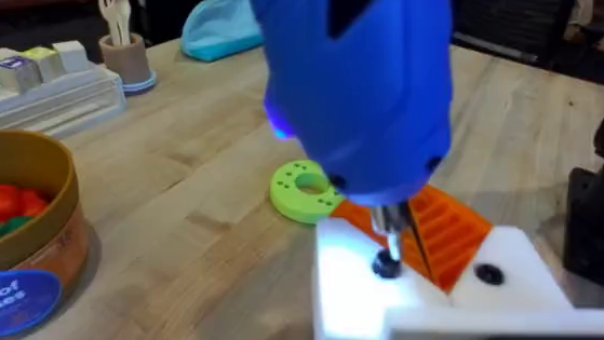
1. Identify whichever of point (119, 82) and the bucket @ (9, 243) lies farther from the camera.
point (119, 82)
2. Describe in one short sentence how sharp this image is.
The image is somewhat soft and blurry, especially on the large object close to the camera.
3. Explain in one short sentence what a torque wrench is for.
A torque wrench is used to tighten a bolt or nut to a specific torque.
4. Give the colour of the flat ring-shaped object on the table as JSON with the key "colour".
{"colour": "lime green"}
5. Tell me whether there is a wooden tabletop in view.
Yes, there is.
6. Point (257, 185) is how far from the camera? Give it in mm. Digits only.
440
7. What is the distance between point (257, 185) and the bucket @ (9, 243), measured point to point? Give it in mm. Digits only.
245
